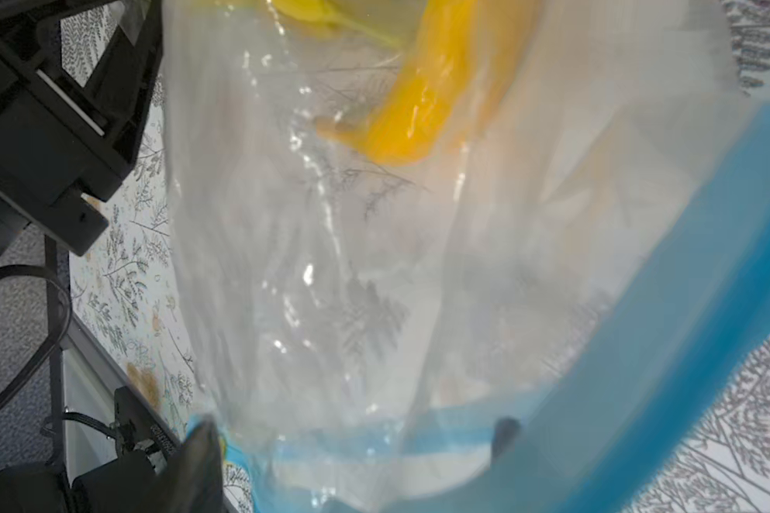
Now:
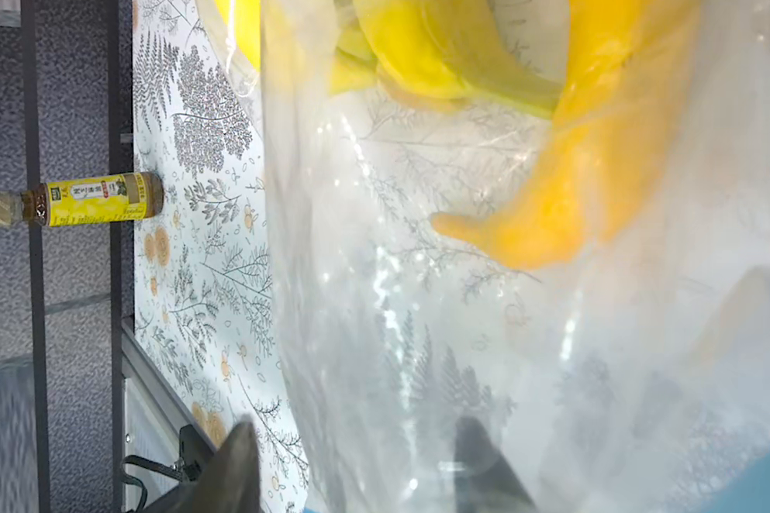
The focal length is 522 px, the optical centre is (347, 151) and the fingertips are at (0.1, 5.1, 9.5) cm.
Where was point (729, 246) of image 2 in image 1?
[577, 130]
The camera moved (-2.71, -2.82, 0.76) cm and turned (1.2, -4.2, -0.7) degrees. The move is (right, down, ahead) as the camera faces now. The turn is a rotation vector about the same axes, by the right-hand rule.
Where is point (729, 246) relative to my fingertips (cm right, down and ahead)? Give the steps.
Match in image 1: (577, 130)
Lens distortion: small
With the camera's turn undone = (577, 130) rotated by (-1.2, 4.2, 0.7) degrees = (624, 144)
Shift in x = 624 - 729 = -105 px
Pixels from centre = 624 - 347 = 277 px
Depth = (focal length * move right - pixels from centre * move ahead) / shift = (522 * (-2.71) - 277 * 0.76) / (-105) = (-1414.62 - 210.52) / (-105) = -1625.14 / (-105) = 15.5 cm
Right of the camera: about 11.4 cm
Down from the camera: about 2.6 cm
Offset = (right, down, depth) - fingertips = (11.4, 2.6, 15.5) - (0.1, 5.1, 9.5) = (11.3, -2.5, 6.0) cm
Between the fingers? no
